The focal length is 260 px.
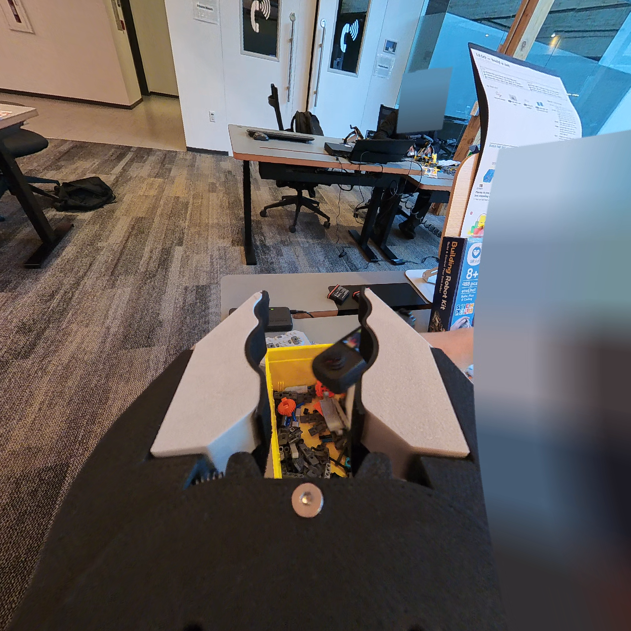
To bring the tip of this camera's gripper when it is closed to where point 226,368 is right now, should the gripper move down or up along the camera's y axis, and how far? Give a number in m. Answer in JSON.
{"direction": "down", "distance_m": 0.031}

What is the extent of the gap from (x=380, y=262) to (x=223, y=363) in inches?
92.83

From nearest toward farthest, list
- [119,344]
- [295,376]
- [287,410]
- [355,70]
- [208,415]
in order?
[208,415], [287,410], [295,376], [119,344], [355,70]

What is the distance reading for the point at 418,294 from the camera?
2.439ft

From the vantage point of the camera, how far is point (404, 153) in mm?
1653

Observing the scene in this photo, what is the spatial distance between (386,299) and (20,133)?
291.1 cm

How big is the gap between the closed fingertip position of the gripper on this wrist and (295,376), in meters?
0.31

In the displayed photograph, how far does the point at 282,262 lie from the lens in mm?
2064

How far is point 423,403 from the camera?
7.3 centimetres

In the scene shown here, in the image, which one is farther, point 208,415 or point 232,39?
point 232,39

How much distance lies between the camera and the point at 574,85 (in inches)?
162.28

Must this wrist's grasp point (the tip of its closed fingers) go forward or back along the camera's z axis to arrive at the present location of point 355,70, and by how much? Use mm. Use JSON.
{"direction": "forward", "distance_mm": 3511}

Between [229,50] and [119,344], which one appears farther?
[229,50]

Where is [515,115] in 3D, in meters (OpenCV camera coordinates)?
(0.402, -0.402, 0.533)

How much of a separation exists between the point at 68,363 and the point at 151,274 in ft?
2.38

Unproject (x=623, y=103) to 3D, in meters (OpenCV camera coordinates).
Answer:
(5.215, -3.597, 4.481)

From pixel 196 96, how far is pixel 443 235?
4.32 meters

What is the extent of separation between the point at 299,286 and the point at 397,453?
63.6 cm

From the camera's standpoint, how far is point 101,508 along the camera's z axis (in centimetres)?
5.3

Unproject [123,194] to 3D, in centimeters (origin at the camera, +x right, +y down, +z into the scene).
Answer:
(-182.9, -115.1, 251.6)

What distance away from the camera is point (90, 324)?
4.490ft

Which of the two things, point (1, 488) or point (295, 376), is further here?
point (1, 488)

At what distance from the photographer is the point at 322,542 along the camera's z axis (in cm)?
4.5

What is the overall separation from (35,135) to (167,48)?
4.01 m

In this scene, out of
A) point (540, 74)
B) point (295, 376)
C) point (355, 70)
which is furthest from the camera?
point (355, 70)

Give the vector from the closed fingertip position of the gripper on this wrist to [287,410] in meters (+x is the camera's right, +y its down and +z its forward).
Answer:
(-0.043, 0.162, 0.258)

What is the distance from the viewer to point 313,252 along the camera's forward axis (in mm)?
2253
